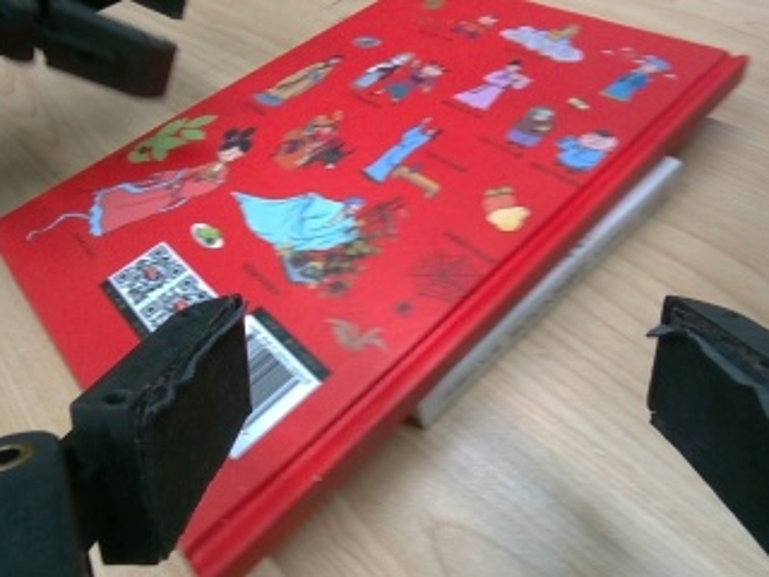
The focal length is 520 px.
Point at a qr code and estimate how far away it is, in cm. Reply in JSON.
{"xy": [157, 284], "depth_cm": 16.9}
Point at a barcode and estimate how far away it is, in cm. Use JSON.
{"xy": [284, 381], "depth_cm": 14.2}
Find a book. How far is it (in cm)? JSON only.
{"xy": [633, 210], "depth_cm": 17.7}
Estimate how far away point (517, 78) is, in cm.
20.7
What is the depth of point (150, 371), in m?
0.07
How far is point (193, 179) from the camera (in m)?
0.20
